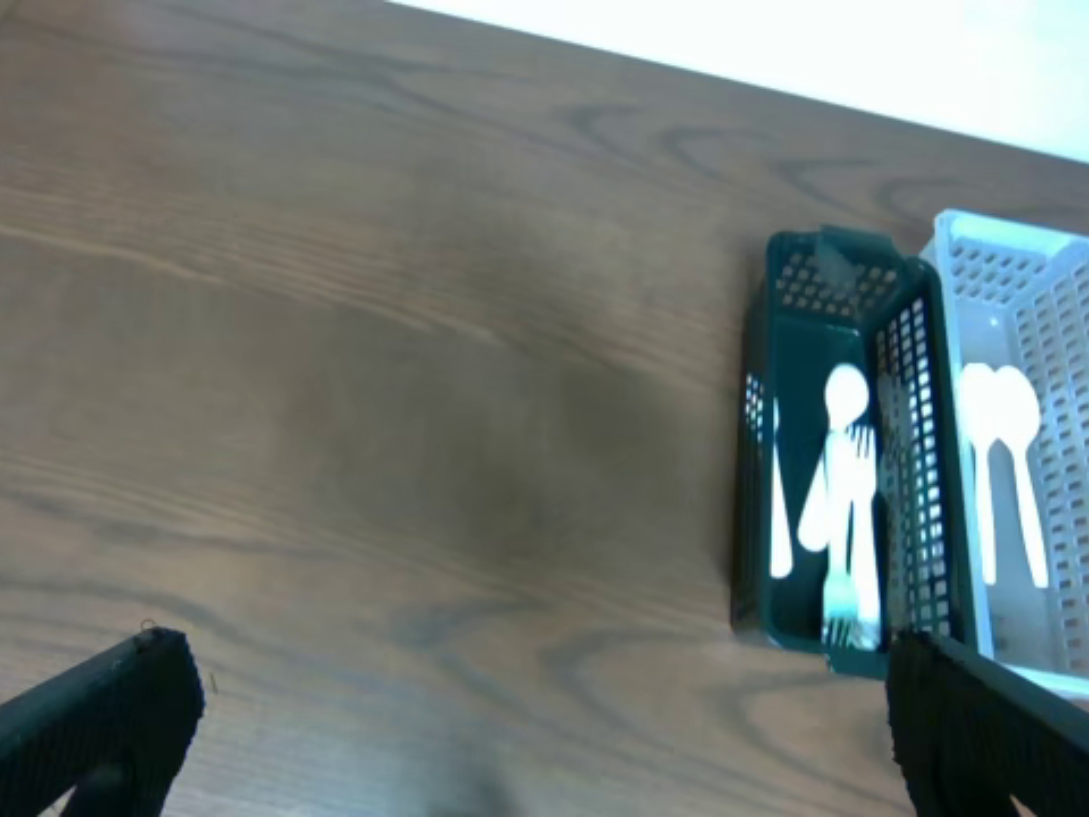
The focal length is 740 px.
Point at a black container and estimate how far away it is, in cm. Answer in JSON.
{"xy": [849, 296], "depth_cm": 56.2}
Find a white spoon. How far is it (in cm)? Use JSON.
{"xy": [849, 396], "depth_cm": 56.0}
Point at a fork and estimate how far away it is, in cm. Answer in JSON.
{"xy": [838, 591], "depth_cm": 49.4}
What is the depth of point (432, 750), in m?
0.44
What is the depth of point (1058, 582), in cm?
51.0
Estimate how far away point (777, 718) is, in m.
0.47
